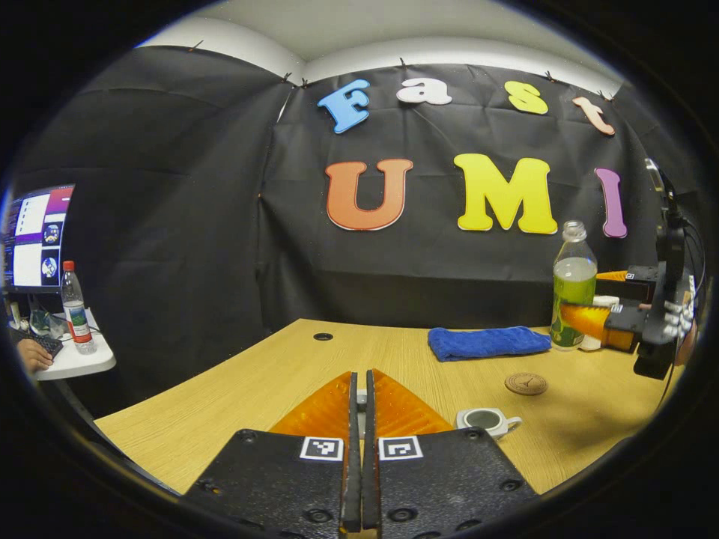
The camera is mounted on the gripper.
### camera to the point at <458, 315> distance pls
The point at <458, 315> has a depth from the camera of 26.7 inches.

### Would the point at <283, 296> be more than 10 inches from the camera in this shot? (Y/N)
Y

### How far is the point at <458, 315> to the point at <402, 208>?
The direct distance between the point at <458, 315> and the point at <402, 208> works out to 16.6 inches.

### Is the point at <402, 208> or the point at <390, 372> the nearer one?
When the point at <402, 208> and the point at <390, 372> are compared by distance to the camera, the closer is the point at <390, 372>.

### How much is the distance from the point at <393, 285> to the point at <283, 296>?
The vector from the point at <393, 285> to the point at <283, 296> has a length of 16.3 inches.

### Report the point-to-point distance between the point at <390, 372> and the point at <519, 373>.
Straight-line distance, the point at <390, 372> to the point at <519, 373>: 10.5 inches.

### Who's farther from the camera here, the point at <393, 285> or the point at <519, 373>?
Of the point at <393, 285> and the point at <519, 373>, the more remote from the camera is the point at <393, 285>.

